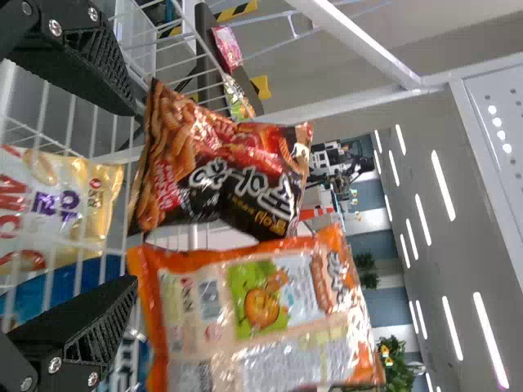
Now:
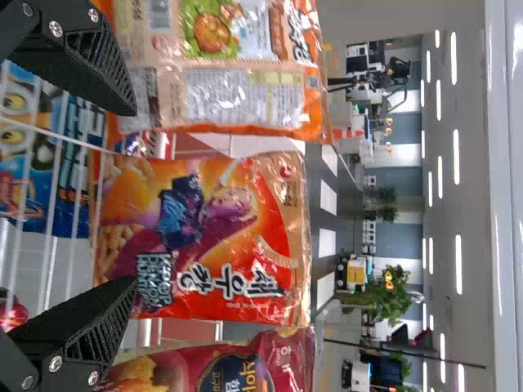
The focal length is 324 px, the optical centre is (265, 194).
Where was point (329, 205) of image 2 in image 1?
hidden
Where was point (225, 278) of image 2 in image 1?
out of view
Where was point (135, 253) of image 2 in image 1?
out of view
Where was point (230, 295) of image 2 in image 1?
out of view
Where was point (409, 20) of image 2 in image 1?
[363, 120]
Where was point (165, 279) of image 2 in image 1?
out of view
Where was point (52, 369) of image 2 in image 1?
on the gripper
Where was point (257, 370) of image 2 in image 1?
out of view
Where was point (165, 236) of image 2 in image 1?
out of view
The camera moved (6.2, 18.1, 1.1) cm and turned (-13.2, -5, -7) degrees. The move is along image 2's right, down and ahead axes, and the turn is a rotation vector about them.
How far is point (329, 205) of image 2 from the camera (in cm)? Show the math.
Same point in image 1: hidden, so can't triangulate
Depth ≈ 660.7 cm
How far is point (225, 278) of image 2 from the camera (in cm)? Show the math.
Same point in image 1: out of view, so can't triangulate
Depth ≈ 28.5 cm
